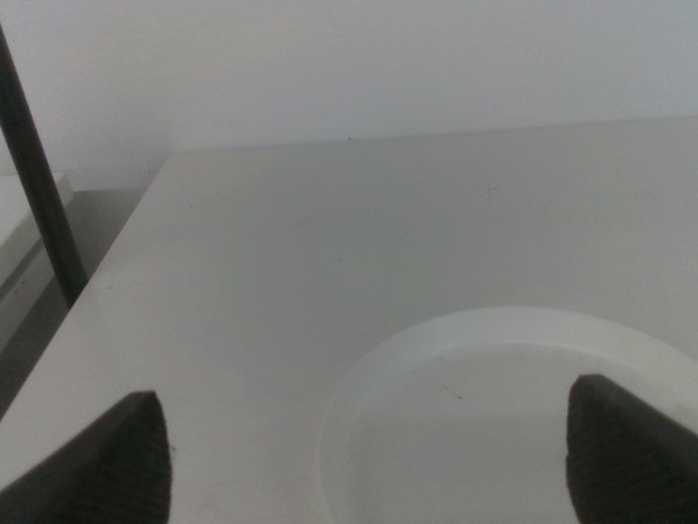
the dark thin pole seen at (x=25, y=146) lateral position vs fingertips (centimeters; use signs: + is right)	-19.6
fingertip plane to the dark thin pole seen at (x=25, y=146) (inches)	11.4
